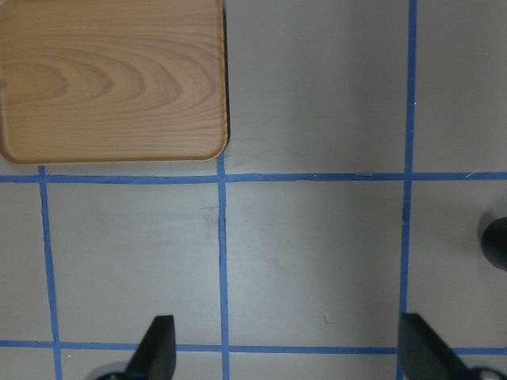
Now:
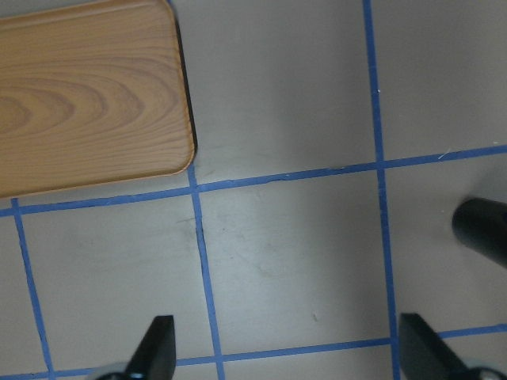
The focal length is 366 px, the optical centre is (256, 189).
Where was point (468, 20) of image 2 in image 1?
out of view
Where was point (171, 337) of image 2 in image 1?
on the gripper
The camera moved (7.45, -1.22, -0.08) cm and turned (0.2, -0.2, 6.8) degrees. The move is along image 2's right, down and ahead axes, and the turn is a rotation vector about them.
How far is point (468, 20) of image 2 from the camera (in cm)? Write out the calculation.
Match in image 1: out of view, so can't triangulate
Depth ≈ 44.6 cm
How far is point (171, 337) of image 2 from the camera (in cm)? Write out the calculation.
Match in image 1: it moves with the camera, so can't triangulate
Depth ≈ 14.2 cm
